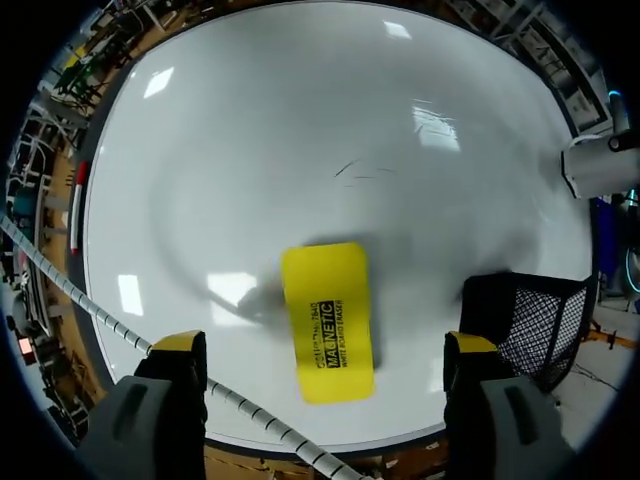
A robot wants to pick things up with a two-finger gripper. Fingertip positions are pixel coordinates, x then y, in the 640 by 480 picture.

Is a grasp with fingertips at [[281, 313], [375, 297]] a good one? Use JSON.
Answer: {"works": true}

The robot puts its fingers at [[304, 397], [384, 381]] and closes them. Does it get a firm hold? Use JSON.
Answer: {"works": false, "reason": "slips"}

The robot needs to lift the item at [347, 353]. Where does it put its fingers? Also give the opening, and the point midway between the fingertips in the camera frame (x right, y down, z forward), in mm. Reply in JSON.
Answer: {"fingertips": [[280, 329], [381, 318]], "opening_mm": 72, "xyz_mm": [4, 56, 138]}

